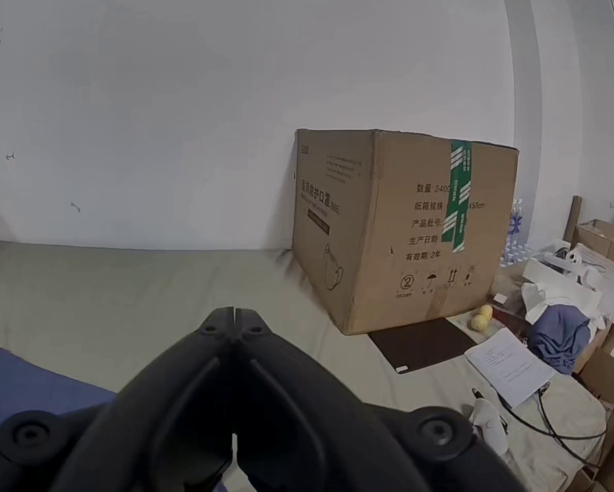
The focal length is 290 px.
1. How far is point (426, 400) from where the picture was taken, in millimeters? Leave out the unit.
543
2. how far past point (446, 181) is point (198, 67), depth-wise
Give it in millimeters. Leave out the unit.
238
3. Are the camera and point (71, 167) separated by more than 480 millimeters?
Yes.
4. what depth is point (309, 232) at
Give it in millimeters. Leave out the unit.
1043
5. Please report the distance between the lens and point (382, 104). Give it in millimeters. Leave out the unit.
1205
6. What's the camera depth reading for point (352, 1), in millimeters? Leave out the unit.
989
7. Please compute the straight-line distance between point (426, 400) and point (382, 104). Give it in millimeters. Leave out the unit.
1140
